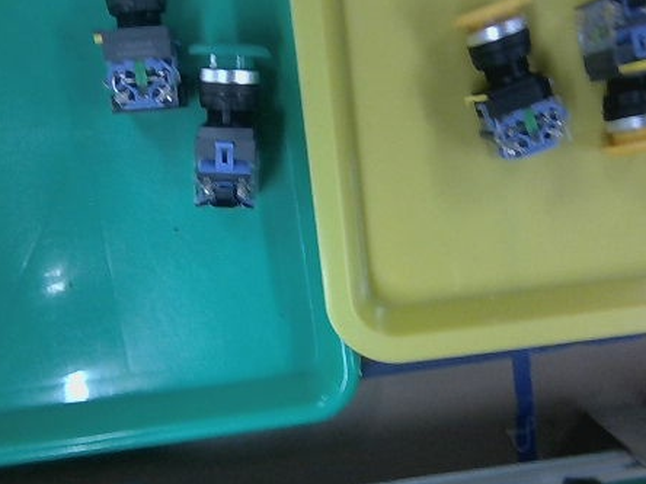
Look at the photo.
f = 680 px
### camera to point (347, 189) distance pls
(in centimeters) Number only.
34.3

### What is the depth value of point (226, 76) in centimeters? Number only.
31.4

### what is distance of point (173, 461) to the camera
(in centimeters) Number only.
38.3

